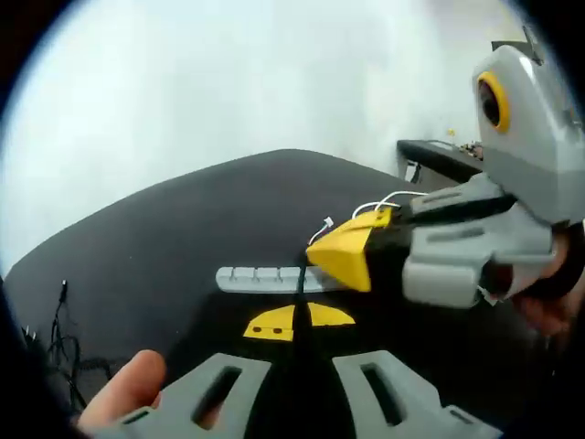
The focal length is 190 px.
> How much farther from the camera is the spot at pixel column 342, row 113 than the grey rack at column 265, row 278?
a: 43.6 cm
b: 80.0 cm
a
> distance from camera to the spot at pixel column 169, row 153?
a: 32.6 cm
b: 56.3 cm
a
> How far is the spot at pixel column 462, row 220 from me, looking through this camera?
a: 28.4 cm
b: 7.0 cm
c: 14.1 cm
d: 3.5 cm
b
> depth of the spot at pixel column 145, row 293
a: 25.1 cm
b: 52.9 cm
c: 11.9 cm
c
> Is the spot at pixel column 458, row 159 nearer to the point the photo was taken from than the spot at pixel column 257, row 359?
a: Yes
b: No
b
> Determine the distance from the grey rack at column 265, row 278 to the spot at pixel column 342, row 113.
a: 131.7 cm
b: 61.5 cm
b
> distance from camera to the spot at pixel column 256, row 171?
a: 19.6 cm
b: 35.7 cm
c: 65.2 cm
b
